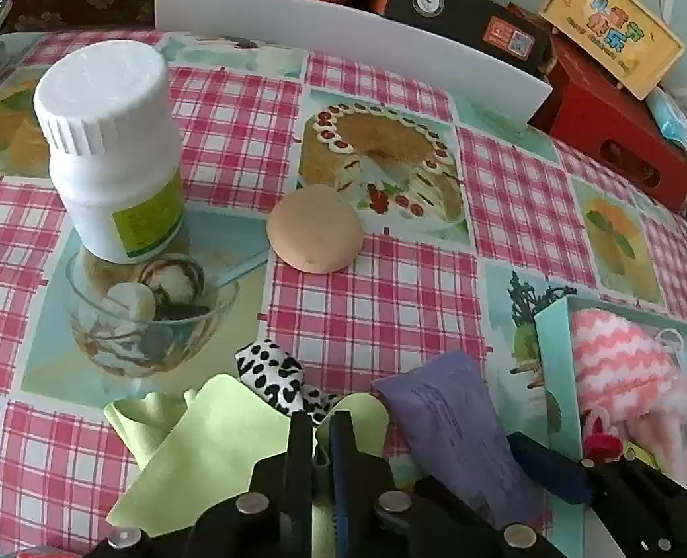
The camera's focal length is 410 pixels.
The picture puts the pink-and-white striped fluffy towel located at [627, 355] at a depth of 193 mm.
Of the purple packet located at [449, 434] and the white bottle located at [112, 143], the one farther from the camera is the purple packet.
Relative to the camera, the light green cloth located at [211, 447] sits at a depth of 126 mm.
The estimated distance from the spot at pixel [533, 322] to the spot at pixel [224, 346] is 183 mm.
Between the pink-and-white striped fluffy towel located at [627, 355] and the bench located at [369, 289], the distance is 159 mm.
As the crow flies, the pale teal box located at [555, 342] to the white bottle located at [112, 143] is 232 mm.
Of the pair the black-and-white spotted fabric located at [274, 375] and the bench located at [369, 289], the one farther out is the bench.
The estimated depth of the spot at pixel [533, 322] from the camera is 234 mm.
